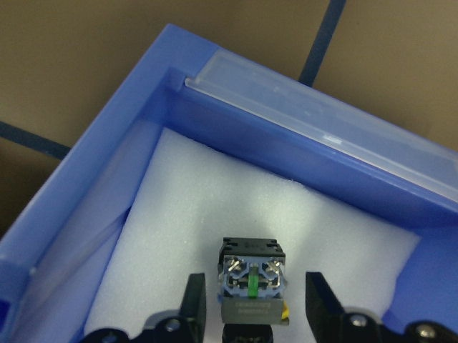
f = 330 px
> For the fingers to point straight at the white foam located at 179,215, how much horizontal and vertical travel is needed?
Roughly 4.3 cm left and 2.7 cm up.
> Along the gripper's pointing direction, how far is the fingertip plane from the white foam located at 179,215?
4.2 cm ahead.
